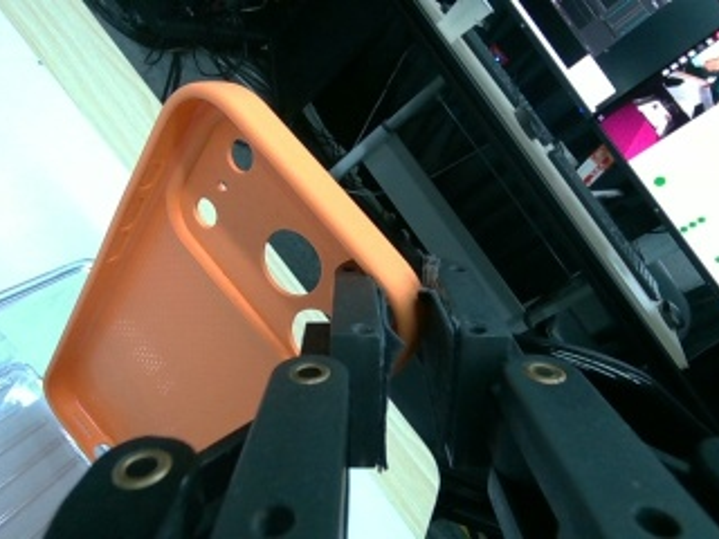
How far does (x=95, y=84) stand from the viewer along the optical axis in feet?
1.133

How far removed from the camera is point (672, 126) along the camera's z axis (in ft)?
4.012

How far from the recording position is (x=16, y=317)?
0.205m

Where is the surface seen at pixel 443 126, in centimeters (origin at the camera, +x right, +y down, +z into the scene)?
(28.6, -48.6, 165.8)

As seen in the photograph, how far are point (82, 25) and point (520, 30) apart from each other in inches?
50.88

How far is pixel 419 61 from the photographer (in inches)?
61.52

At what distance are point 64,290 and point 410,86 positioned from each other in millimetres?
1538

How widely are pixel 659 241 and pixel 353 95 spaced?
3.497ft

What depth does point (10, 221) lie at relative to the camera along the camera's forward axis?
0.225 metres

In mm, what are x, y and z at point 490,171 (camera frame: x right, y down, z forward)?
(438, -326, 1624)

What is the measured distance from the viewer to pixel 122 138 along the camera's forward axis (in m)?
0.337

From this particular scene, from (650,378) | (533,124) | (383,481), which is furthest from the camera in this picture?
(533,124)

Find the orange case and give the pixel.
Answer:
[187, 304]

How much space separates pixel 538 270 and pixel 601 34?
76.6 centimetres

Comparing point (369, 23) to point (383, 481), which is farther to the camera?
point (369, 23)

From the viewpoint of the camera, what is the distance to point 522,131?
1.077 metres

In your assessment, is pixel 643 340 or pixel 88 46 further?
pixel 643 340

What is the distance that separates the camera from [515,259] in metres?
1.723
